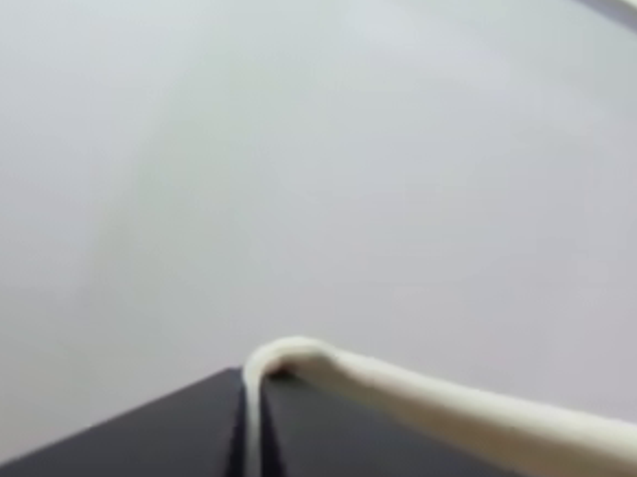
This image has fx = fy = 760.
Based on this photo, what's the distance between the surface at column 403, row 246 and the surface at column 554, row 44? Don't use digits. Thirty centimetres
I need the actual distance from the surface at column 320, row 92 to the surface at column 189, row 130, not the on-screen one. Don't use digits. Fourteen centimetres
Find the real distance, not the image one, between the surface at column 546, row 173 and the surface at column 408, row 75. Don't use digits. Eighteen centimetres
How much distance separates the camera from the surface at column 403, row 246? Don't use digits. Seventy-five centimetres
depth from camera for the surface at column 189, row 1
Don't use digits. Seventy-eight centimetres
Could you estimate how far the surface at column 554, row 44 is from the camera? Don't use digits. Eighty-two centimetres
